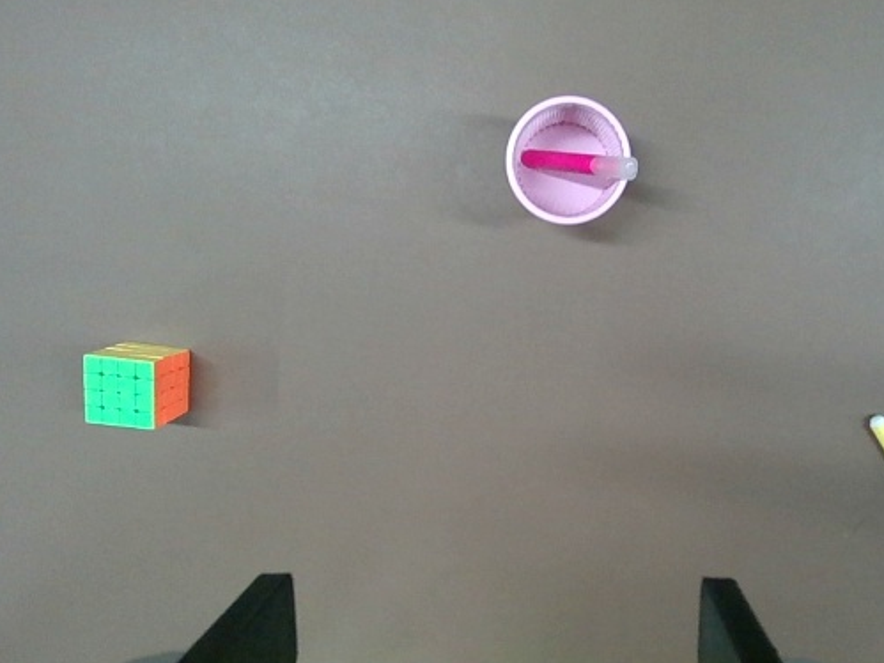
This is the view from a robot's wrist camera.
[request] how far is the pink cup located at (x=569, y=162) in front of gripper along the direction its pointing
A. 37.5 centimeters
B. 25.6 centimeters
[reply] A.
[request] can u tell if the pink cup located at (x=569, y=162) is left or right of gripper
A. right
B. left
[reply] A.
